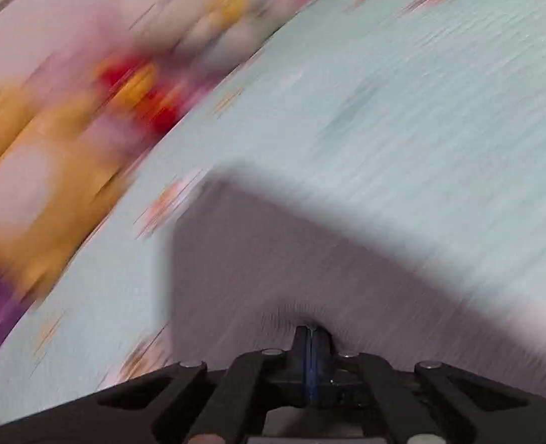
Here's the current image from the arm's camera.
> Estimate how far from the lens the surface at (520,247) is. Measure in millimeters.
125 mm
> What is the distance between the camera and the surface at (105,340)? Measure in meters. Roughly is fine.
0.36 m
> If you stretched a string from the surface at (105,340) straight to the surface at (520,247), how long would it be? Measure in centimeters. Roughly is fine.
38 cm
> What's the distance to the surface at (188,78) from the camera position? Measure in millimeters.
1182 mm
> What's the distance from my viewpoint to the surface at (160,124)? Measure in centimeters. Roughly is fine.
106 cm
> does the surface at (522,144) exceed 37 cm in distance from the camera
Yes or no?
no
